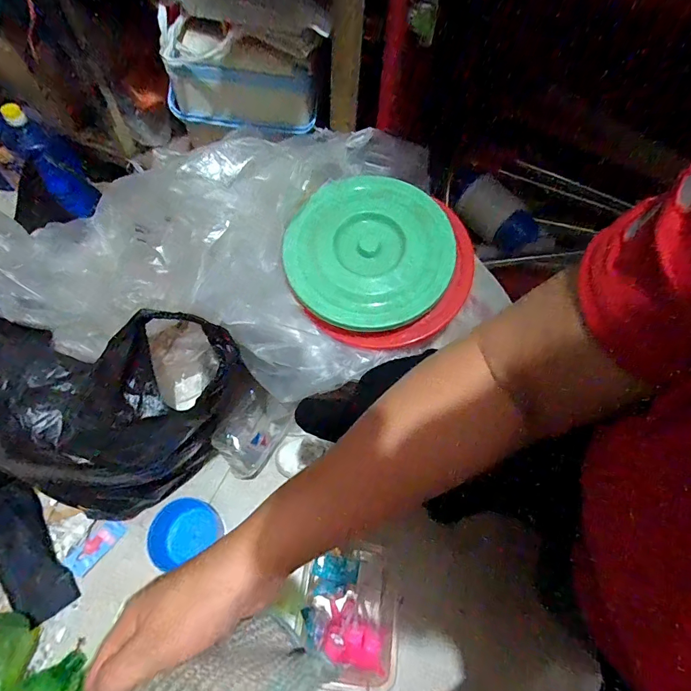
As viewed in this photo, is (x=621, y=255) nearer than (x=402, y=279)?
Yes

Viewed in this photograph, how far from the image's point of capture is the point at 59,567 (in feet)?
2.145

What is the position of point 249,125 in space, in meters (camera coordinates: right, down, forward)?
(-0.170, -0.391, 0.707)

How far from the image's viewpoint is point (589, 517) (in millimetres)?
291

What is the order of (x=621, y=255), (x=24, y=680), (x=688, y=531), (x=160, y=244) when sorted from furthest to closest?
(x=24, y=680) > (x=160, y=244) > (x=688, y=531) > (x=621, y=255)

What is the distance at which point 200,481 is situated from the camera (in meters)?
0.740

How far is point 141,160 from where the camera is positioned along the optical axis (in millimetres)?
890

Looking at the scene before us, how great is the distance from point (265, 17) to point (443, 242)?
426mm

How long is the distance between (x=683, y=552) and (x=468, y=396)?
0.554ft

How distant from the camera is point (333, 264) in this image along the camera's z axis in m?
0.517

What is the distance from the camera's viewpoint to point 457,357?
0.290 m

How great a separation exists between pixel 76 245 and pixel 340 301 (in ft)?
1.270

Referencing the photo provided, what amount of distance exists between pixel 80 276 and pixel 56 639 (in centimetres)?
54.8

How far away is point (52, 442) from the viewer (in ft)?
1.534

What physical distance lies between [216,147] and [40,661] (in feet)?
2.725

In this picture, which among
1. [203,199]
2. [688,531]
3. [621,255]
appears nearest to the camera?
[621,255]

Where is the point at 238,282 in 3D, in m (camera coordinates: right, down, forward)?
(-0.132, -0.078, 0.494)

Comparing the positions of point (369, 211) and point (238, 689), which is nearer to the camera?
point (238, 689)

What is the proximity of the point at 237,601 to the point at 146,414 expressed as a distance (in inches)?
11.34

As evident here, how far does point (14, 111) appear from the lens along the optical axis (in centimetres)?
81.5

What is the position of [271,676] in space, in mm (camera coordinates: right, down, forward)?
(-41, 183, 222)

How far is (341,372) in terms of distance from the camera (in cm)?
51.1
